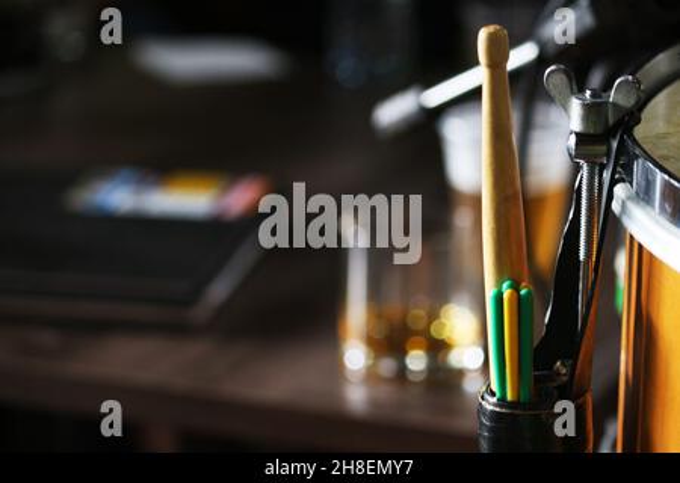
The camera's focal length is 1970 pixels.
Which is the more distant of the drumstick tip and the glass of beer located at column 534, row 175?
=> glass of beer
How wide does the hand have to open to take the glass of beer located at column 534, row 175 (m)? Round it. Digits only.
=> 0.09
is the wooden drumstick located at column 502, row 225 over 0.029 metres wide
=> nope
I'm about to grab the drumstick tip. How wide is it (m)? Round it. Digits only.
=> 0.01
